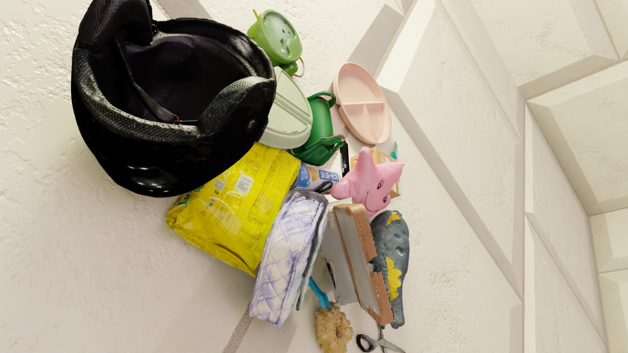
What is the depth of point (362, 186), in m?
0.89
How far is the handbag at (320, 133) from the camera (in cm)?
89.7
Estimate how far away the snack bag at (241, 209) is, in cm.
71.5
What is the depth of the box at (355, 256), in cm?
75.5
